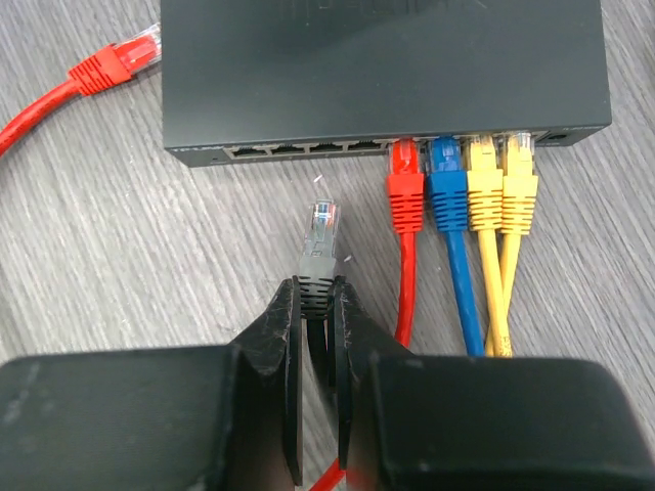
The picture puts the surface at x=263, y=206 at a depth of 163 mm.
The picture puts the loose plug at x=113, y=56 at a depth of 156 mm.
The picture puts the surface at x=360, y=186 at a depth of 163 mm.
